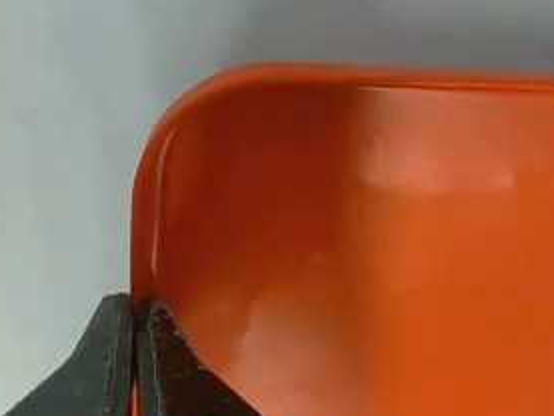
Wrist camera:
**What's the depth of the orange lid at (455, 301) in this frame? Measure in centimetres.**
16.3

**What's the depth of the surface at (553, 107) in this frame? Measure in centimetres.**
15.2

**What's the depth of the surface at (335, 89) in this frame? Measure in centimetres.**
15.1

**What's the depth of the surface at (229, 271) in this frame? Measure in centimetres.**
15.7

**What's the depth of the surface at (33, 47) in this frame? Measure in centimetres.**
16.8

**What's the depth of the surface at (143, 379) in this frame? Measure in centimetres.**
10.2

